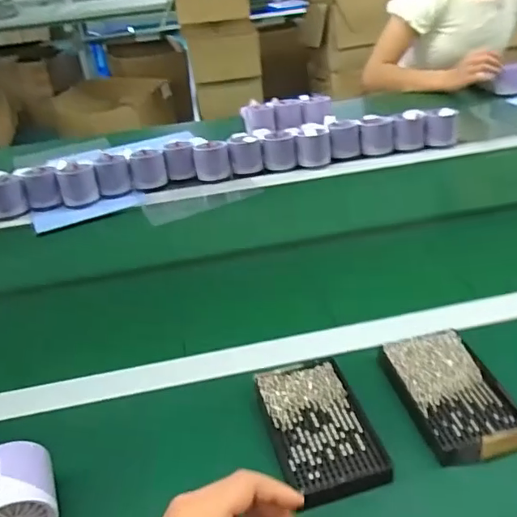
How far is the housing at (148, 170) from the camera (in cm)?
97.6
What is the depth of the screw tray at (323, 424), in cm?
48.8
